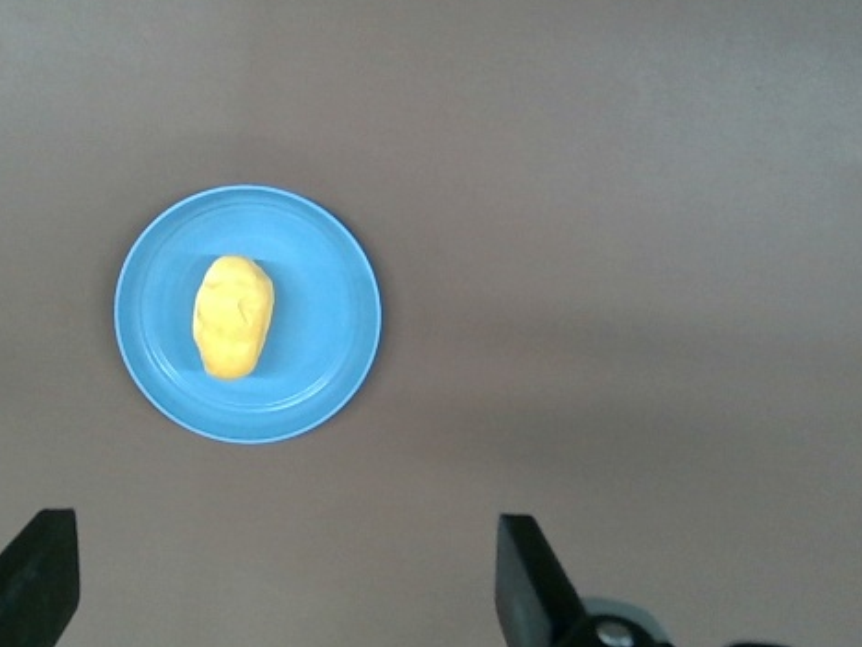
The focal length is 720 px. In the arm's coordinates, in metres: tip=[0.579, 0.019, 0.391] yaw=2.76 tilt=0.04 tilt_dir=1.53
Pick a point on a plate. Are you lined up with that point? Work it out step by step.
Plate: pixel (323, 288)
Spot straight below the gripper: (316, 272)
Offset right in the picture ~ 0.005 m
Offset up in the picture ~ -0.012 m
Picture right, in the arm's axes = (cos(yaw), sin(yaw)) = (cos(2.76), sin(2.76)) = (-0.928, 0.372)
Picture up, in the arm's axes = (-sin(yaw), cos(yaw)) = (-0.372, -0.928)
Move = offset right * picture right + offset up * picture up = 0.005 * (-0.928, 0.372) + (-0.012) * (-0.372, -0.928) = (0.000, 0.013) m
Goal = tip + move = (0.579, 0.019) + (0.000, 0.013) = (0.579, 0.032) m
Distance to move = sqrt(0.000**2 + 0.013**2) = 0.013 m
Lined up (within 0.02 m)? 0.013 < 0.02, so yes
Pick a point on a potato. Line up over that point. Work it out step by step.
Potato: pixel (234, 316)
Spot straight below the gripper: (316, 272)
Offset right in the picture ~ -0.056 m
Offset up in the picture ~ -0.021 m
Picture right, in the arm's axes = (cos(yaw), sin(yaw)) = (cos(2.76), sin(2.76)) = (-0.928, 0.372)
Picture up, in the arm's axes = (-sin(yaw), cos(yaw)) = (-0.372, -0.928)
Move = offset right * picture right + offset up * picture up = -0.056 * (-0.928, 0.372) + (-0.021) * (-0.372, -0.928) = (0.060, -0.001) m
Goal = tip + move = (0.579, 0.019) + (0.060, -0.001) = (0.639, 0.018) m
Distance to move = sqrt(0.060**2 + (-0.001)**2) = 0.060 m
Lined up before moving (within 0.02 m)? 0.060 >= 0.02, so no
